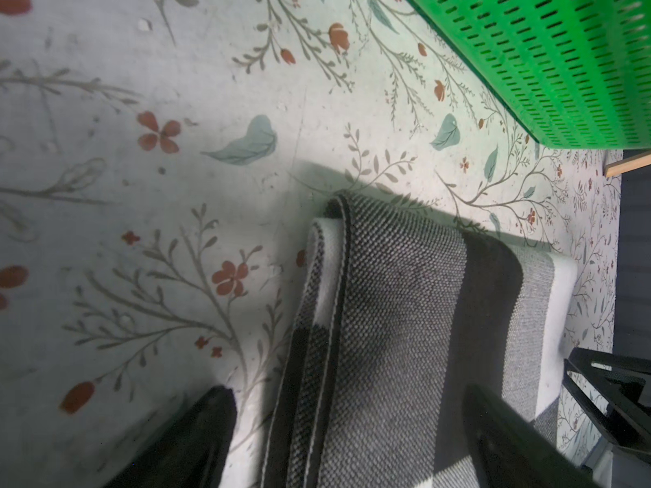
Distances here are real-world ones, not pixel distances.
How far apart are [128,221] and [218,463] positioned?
7.5 cm

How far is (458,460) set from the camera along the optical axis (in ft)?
0.480

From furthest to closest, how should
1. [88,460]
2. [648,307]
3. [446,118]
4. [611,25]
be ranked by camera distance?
1. [648,307]
2. [446,118]
3. [611,25]
4. [88,460]

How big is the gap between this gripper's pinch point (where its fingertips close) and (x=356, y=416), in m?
0.017

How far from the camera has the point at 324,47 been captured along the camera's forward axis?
120mm

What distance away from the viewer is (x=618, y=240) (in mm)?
501

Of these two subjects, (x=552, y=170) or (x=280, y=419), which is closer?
(x=280, y=419)

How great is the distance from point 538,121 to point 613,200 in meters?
0.398

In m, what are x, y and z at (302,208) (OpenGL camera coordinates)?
(-0.009, 0.014, -0.118)

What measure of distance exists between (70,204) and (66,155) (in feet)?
0.040

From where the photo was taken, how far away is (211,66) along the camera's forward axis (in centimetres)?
9.7

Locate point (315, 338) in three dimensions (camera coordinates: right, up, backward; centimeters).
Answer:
(-0.3, -3.2, -10.0)

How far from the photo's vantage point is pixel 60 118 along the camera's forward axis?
0.257 ft

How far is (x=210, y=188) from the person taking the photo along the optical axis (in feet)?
0.323

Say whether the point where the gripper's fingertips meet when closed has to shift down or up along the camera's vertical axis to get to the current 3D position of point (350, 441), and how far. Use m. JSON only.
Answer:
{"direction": "down", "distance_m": 0.021}

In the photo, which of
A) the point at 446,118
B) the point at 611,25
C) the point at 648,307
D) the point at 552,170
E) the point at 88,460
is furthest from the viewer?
the point at 648,307

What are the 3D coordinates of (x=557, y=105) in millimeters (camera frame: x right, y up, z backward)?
(161, 89, -177)

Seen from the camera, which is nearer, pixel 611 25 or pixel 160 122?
pixel 160 122

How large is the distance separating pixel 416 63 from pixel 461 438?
0.199 m

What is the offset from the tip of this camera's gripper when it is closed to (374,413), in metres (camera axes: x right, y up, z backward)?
(0.013, -0.014, -0.015)

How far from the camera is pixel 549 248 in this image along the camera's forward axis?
27.7 centimetres

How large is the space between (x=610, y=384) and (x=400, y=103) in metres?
0.310

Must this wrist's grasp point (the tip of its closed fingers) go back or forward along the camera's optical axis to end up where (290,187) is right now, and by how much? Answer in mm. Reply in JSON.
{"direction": "forward", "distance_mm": 19}

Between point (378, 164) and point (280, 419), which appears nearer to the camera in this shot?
point (280, 419)

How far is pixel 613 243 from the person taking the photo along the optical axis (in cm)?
44.2

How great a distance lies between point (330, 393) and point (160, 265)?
0.071 meters

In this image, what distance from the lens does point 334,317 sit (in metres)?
0.099
